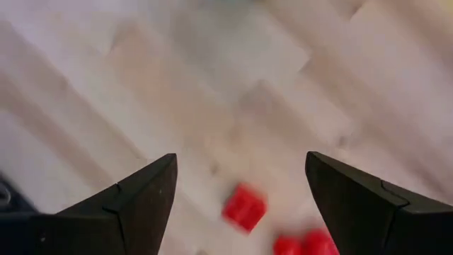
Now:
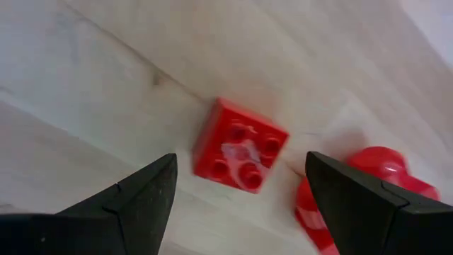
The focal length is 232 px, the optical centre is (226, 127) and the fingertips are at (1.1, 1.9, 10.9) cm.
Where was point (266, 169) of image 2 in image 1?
[255, 222]
